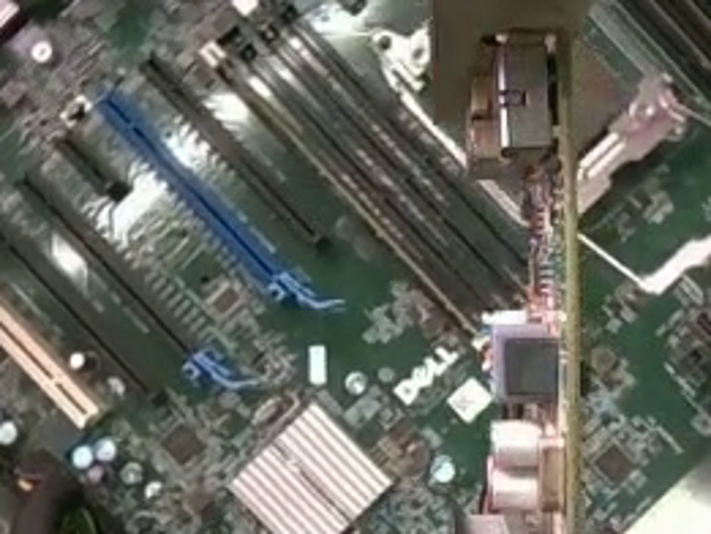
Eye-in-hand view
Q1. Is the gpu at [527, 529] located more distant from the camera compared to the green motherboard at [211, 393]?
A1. No

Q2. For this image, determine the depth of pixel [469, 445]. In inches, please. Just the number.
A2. 15.3

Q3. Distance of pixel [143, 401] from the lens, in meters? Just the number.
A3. 0.397

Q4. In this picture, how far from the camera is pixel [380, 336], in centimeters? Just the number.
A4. 39.4

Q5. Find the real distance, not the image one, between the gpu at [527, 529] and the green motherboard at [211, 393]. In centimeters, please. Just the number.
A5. 26.3

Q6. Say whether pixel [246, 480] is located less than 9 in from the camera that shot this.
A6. No

